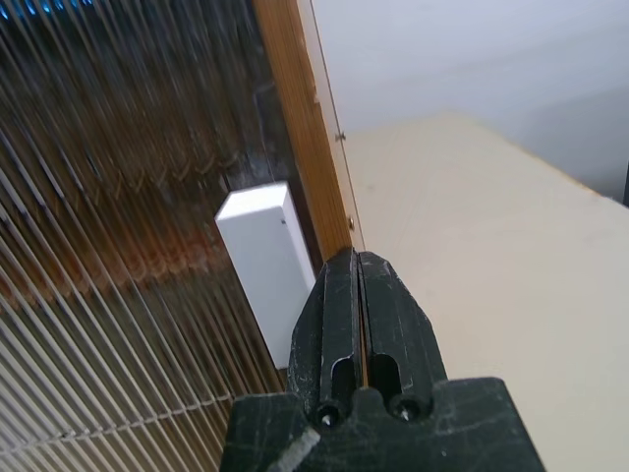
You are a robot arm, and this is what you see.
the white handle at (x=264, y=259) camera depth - 4 inches.
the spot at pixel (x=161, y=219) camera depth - 5 inches.
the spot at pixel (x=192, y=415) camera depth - 6 inches.
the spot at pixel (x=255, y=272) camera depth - 4 inches.
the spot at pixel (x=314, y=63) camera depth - 4 inches.
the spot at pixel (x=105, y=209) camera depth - 5 inches.
